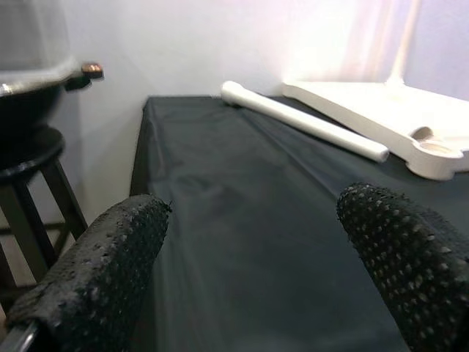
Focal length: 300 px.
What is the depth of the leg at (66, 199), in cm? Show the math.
True span: about 3.9 cm
Opposite edges: (57, 204), (74, 196)
Span in pixels = sqrt((74 - 57)^2 + (204 - 196)^2) = 19 px
Distance = focal length * true span / span in pixels = 300 * 3.9 / 19 = 61.6 cm
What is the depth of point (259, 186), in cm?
32.9
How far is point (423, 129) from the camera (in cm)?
44.9
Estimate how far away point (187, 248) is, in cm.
23.0
